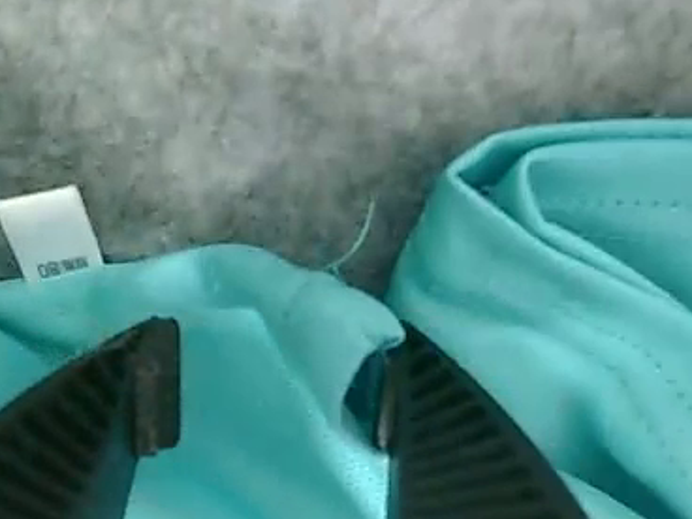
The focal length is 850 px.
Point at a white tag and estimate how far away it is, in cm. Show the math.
Pixel: (49, 230)
Edges: (10, 243), (90, 221)
Size in the image = √((90 − 10)² + (243 − 221)²) = 83 px
True size ≈ 1.4 cm
Depth = focal length × true size ÷ size in the image = 850 × 1.4 ÷ 83 = 14.3 cm
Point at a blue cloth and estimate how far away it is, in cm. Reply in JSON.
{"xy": [617, 273], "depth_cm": 11.7}
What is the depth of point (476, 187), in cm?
12.2
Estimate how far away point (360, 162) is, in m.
0.125
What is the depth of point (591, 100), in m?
0.118
